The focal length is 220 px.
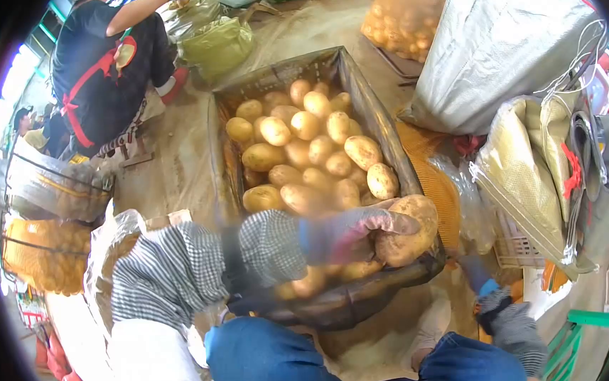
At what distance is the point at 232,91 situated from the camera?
0.552 metres

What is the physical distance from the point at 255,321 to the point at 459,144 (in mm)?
820

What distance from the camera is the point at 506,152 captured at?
0.920 ft

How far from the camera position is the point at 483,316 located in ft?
0.924

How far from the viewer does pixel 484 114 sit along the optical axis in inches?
15.94

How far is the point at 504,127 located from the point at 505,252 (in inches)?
18.14

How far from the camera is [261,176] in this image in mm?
565

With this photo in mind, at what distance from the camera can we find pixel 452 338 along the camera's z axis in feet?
0.943

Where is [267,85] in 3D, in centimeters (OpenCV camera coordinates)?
(-11.4, -30.8, 58.7)

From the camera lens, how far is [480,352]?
0.525ft

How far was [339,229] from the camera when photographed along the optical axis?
9.03 inches

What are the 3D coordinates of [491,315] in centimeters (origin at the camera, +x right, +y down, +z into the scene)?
(37.0, 25.1, 25.9)

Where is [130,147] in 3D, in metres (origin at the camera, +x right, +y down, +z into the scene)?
(-0.898, -0.223, 0.839)

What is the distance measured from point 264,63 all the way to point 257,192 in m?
0.663

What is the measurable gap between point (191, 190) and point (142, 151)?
38.0cm

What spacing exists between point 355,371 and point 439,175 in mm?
679

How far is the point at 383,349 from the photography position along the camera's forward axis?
1.631 feet
